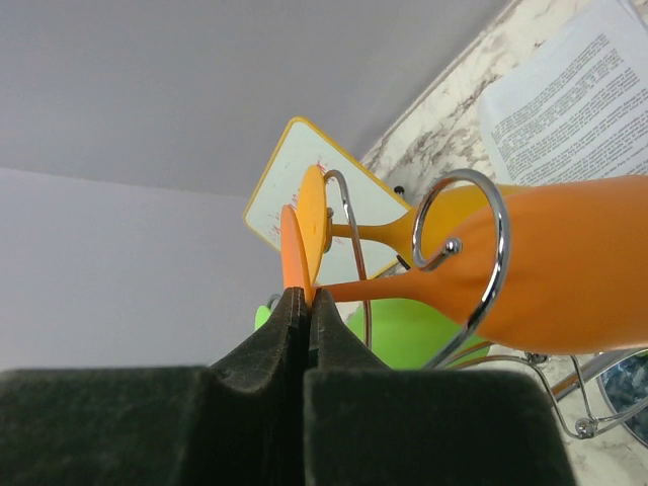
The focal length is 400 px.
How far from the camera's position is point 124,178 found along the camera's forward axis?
0.889 metres

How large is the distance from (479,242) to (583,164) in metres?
0.358

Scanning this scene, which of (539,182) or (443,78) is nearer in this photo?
(539,182)

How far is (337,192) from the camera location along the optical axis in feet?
2.120

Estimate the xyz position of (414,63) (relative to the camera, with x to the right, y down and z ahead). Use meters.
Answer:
(0.145, -0.302, 0.652)

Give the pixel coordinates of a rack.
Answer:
[500, 258]

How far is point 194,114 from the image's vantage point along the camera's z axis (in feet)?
2.364

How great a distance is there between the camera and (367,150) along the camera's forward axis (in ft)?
2.859

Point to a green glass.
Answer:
[405,334]

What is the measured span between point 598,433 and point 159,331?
2.522 ft

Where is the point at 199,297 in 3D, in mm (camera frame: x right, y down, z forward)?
(-288, 116, 897)

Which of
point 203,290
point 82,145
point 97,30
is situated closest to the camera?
point 97,30

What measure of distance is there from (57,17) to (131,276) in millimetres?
500

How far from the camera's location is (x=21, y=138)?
28.77 inches

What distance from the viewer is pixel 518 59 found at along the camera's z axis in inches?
20.65

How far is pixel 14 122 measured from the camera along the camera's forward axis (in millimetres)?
689

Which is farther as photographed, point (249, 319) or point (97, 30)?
point (249, 319)

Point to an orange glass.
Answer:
(577, 263)

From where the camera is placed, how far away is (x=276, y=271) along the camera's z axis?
39.39 inches

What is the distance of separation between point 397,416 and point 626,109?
489mm
